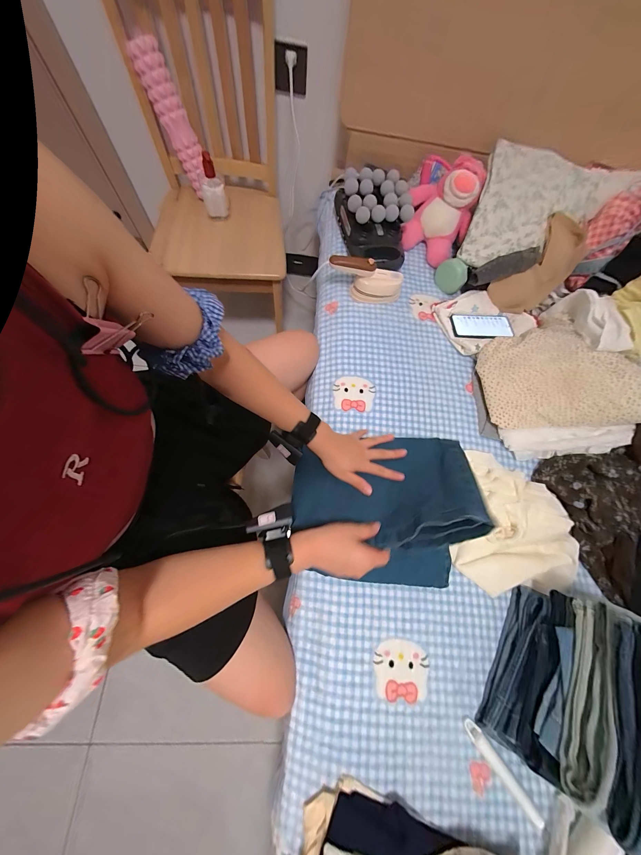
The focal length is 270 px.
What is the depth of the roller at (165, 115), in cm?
71.5
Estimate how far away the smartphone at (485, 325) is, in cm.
72.4
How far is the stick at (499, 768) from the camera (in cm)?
45.6
